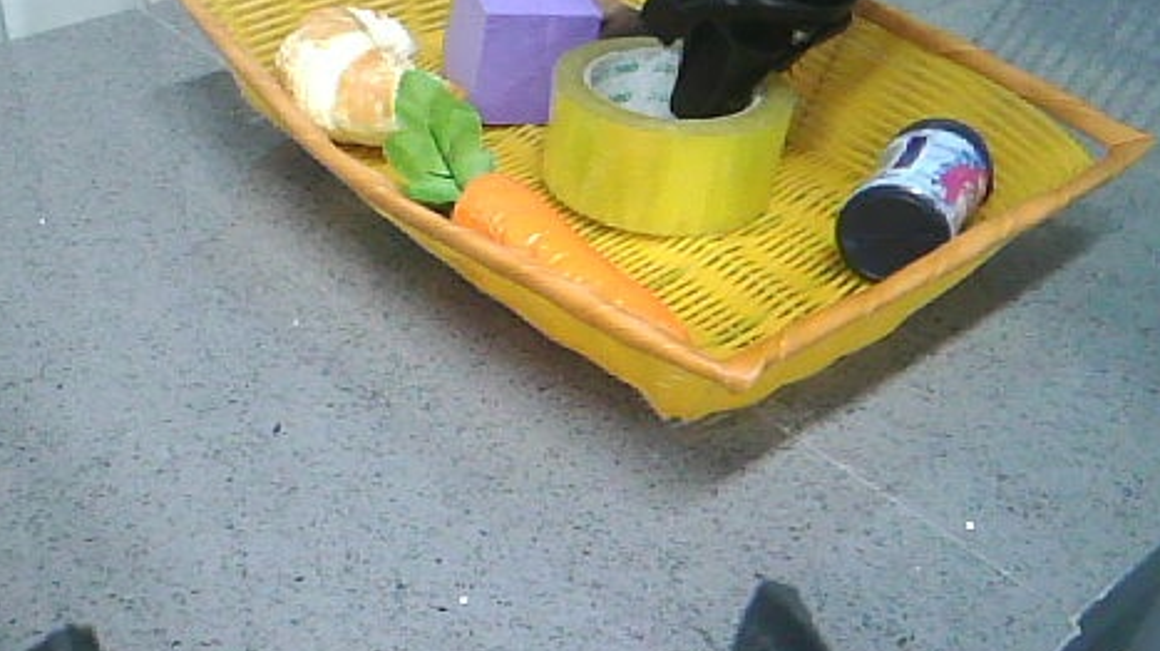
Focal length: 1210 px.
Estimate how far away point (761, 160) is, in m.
0.542
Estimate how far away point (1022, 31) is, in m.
0.759
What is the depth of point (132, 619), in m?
0.392
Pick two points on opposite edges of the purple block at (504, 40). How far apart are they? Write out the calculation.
True size ≈ 7.7 cm
Opposite edges: (445, 40), (589, 40)
Apparent size = 589 - 445 = 144 px
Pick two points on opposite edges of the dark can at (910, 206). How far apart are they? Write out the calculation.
True size ≈ 8.4 cm
Opposite edges: (860, 274), (970, 127)
Apparent size = √((970 - 860)² + (274 - 127)²) = 184 px
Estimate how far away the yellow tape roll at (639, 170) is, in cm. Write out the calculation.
True size ≈ 10.4 cm
Opposite edges: (552, 109), (774, 173)
Apparent size = √((774 - 552)² + (173 - 109)²) = 231 px
Depth = focal length × true size / apparent size = 1210 × 10.4 / 231 = 54.5 cm
